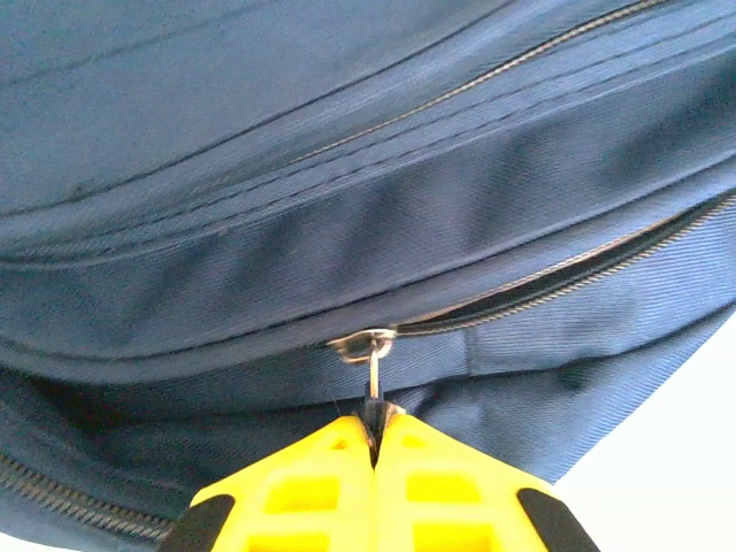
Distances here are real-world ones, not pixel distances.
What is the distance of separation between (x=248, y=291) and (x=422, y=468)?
0.061m

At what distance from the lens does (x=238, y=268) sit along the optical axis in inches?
4.39

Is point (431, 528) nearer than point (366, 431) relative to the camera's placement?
Yes

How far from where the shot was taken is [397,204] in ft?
0.358

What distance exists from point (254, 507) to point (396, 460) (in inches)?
0.91

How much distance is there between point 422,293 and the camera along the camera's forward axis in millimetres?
107

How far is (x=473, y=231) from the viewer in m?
0.107

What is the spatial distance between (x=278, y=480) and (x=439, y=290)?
56 millimetres

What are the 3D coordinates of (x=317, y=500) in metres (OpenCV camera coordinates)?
(-0.008, 0.036, 0.072)

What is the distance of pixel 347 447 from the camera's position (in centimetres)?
7.8

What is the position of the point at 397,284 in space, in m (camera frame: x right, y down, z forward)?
(0.007, 0.002, 0.107)

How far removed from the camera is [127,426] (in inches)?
4.82

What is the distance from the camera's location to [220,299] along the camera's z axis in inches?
4.38

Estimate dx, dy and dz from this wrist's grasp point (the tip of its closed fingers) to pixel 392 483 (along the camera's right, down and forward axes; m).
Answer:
(0.002, -0.005, -0.028)

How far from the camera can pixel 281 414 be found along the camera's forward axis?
0.408 feet

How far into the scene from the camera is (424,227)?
0.108 meters

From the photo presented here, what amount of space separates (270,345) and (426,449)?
4.9 cm

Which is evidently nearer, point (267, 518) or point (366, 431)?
point (267, 518)

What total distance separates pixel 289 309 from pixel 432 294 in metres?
0.035

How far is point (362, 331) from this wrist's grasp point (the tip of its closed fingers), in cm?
2.7

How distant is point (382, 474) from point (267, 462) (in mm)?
19

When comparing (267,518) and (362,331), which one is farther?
(362,331)

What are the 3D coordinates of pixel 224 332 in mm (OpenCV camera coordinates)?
(-35, 14, 110)
